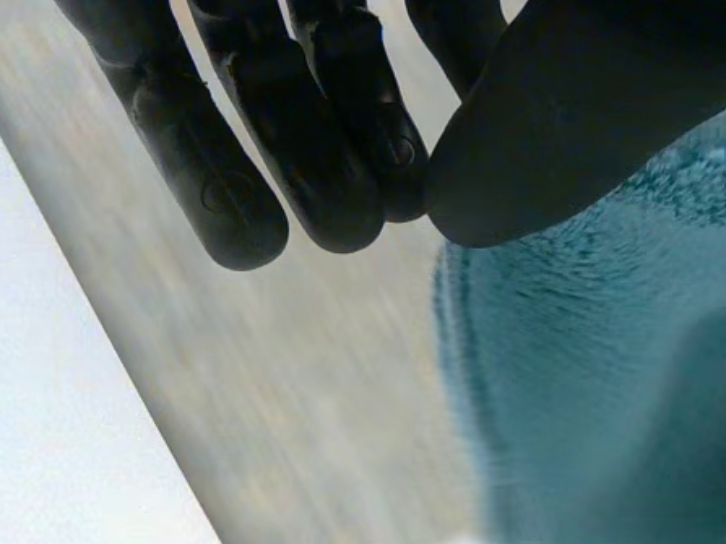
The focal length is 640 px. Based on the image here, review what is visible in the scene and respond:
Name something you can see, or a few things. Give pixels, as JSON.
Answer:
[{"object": "towel", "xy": [673, 385]}]

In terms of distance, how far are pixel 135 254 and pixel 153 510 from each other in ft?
0.787

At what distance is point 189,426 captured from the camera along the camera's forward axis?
0.634m

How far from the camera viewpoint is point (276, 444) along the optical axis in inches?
24.44

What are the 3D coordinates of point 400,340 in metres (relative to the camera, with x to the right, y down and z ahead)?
(0.036, 0.064, 0.602)

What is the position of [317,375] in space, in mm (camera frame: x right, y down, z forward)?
(-42, 99, 614)

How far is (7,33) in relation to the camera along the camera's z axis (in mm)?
659

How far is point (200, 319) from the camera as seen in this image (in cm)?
63.1

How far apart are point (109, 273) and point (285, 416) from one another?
22.3cm

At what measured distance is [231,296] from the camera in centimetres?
62.6

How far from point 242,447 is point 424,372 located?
0.190 metres

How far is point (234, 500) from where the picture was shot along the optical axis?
628mm

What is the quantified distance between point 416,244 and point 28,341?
336 millimetres

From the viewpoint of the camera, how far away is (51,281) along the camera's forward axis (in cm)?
60.5

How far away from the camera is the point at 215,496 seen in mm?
630
